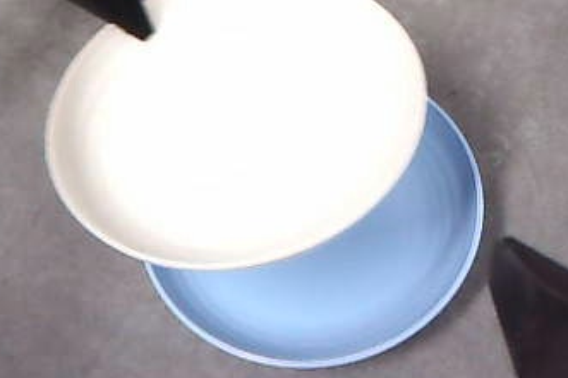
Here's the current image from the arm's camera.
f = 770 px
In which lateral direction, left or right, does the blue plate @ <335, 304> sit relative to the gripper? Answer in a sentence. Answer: The lateral correction needed for the blue plate @ <335, 304> is to the right.
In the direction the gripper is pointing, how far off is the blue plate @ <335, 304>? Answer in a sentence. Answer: The along-axis distance from the fingertips to the blue plate @ <335, 304> works out to 25cm.
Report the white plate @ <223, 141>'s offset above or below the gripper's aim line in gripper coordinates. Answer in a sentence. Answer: The TCP, moving up or down in the gripper's frame to center on the white plate @ <223, 141>, needs to go 11cm down.
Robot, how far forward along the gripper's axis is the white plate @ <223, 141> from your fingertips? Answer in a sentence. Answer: In the gripper's forward direction, the gap from the tips to the white plate @ <223, 141> measures 27cm.
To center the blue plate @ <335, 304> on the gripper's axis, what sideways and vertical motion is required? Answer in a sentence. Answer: To line the gripper up with the blue plate @ <335, 304> in its own frame, it should move 7cm right and 20cm down.
